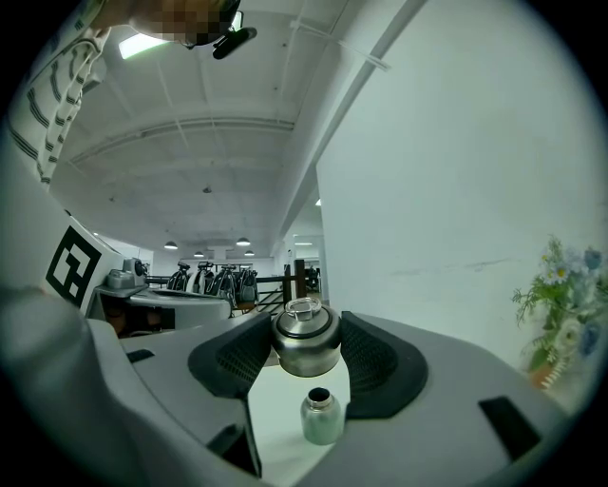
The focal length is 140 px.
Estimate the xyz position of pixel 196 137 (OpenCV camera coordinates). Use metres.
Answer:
(-2.062, -2.017, 1.956)

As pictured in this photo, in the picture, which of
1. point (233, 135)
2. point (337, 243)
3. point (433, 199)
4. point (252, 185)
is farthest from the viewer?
point (252, 185)

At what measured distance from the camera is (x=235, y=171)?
3.12m

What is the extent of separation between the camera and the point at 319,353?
3.28 inches

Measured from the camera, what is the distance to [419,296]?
1.376ft

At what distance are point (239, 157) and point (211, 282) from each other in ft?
9.01

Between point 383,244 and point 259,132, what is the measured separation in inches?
113.50

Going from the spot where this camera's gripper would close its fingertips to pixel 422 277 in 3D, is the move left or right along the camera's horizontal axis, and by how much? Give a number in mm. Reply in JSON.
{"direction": "right", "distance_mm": 418}

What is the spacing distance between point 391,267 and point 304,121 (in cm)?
201.9

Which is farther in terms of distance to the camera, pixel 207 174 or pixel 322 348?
pixel 207 174

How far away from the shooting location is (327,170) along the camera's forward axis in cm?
113.4

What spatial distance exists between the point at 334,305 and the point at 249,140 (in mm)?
3115

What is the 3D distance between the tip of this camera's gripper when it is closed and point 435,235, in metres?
0.51

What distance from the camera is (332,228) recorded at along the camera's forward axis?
1082mm

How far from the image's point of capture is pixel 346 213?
2.928 ft

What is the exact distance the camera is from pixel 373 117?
22.01 inches

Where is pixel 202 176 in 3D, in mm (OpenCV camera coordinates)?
(-2587, -1706, 2994)

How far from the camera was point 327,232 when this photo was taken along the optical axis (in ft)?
3.85

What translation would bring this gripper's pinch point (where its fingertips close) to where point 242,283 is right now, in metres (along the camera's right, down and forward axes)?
(-0.805, 0.472, 1.647)

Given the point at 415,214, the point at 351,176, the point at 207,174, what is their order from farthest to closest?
the point at 207,174
the point at 351,176
the point at 415,214

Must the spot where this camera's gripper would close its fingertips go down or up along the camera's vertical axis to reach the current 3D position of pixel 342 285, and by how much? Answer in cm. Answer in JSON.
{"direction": "down", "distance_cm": 23.9}

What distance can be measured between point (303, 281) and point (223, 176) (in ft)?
10.60

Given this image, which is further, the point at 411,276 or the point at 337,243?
the point at 337,243

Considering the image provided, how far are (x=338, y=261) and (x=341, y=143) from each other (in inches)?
33.46

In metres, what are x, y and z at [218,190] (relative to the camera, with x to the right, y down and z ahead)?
(-2.517, -1.538, 3.654)

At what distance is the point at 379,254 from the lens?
0.63m

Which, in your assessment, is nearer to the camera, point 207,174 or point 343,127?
point 343,127
